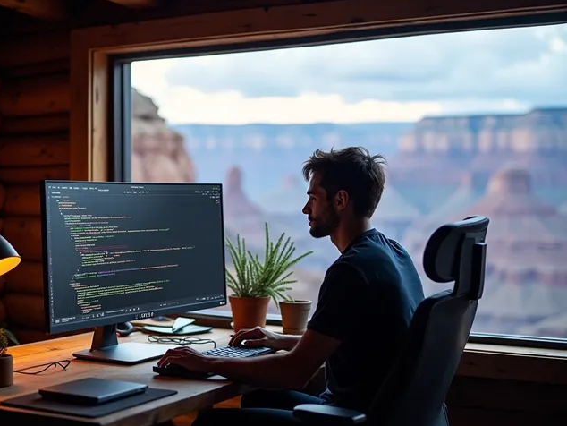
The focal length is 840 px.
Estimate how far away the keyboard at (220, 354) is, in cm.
267.6
